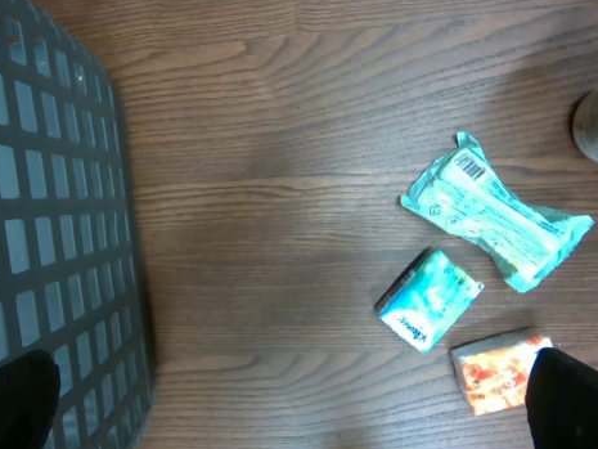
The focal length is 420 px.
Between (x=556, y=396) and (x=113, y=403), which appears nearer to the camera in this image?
(x=556, y=396)

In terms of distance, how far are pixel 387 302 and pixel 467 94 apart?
0.19 metres

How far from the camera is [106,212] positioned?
11.91 inches

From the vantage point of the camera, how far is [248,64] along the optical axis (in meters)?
0.37

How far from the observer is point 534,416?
9.0 cm

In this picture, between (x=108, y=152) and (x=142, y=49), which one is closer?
(x=108, y=152)

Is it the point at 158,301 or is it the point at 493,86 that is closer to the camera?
the point at 493,86

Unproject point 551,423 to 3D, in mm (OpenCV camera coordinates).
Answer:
(49, 39, 83)

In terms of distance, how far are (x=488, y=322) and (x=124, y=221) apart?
1.060ft

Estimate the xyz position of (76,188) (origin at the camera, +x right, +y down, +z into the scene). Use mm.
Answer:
(-141, -23, 258)

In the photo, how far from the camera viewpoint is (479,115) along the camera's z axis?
359 mm

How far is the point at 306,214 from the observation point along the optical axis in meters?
0.38

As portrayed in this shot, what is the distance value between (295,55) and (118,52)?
16.3 cm

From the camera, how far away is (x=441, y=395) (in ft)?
1.24

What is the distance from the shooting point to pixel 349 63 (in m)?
0.36

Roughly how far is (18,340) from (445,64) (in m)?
0.36

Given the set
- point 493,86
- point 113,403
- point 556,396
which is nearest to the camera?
point 556,396

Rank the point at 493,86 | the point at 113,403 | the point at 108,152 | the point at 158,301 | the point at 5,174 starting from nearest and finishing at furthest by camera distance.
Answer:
the point at 5,174 → the point at 113,403 → the point at 108,152 → the point at 493,86 → the point at 158,301

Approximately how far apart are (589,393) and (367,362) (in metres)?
0.32

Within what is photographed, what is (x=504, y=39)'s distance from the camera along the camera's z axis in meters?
0.35

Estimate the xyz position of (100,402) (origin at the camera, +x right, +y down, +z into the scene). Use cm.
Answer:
(-12.6, 11.3, 25.7)

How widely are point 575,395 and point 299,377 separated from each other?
0.33 metres

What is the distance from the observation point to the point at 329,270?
1.237ft
